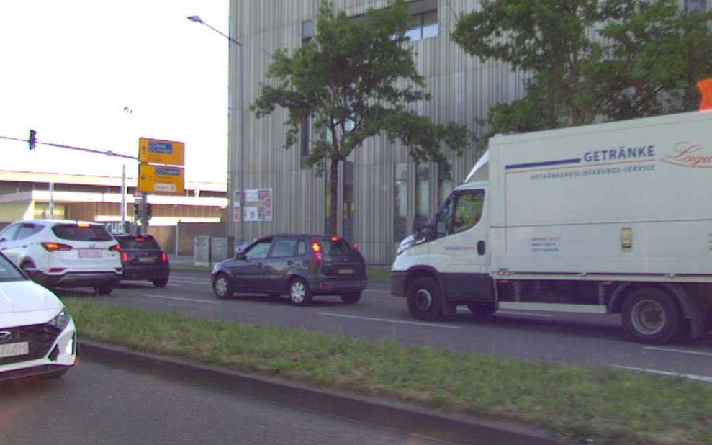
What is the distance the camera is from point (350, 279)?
14.5 metres

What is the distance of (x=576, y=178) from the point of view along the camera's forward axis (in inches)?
388

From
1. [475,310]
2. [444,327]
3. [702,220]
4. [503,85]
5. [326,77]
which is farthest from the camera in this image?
[503,85]

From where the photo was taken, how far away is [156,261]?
1973 cm

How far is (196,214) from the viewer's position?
7222 centimetres

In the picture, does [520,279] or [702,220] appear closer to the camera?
[702,220]

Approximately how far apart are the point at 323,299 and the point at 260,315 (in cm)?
231

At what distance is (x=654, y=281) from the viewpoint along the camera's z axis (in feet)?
29.8

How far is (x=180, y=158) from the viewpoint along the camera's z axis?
120 ft

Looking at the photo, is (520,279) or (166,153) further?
(166,153)

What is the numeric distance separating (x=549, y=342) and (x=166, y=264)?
12951 millimetres

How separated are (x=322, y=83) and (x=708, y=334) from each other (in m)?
17.4

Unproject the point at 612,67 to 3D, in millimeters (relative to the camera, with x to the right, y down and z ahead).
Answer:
(6760, -3965, 18671)

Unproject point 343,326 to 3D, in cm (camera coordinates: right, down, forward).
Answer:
(-19, 158, 1123)

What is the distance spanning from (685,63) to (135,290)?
621 inches

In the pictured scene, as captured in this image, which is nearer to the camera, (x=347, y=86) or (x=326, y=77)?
(x=326, y=77)

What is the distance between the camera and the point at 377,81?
2749 cm

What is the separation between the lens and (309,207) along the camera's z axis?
3791cm

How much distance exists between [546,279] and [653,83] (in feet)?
41.8

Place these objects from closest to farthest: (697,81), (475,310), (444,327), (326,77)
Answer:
1. (444,327)
2. (475,310)
3. (697,81)
4. (326,77)

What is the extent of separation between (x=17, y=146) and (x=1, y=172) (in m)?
41.2

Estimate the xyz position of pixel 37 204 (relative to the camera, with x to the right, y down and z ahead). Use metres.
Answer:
(-26.53, -1.50, 60.92)

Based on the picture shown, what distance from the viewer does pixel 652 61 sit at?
57.2ft
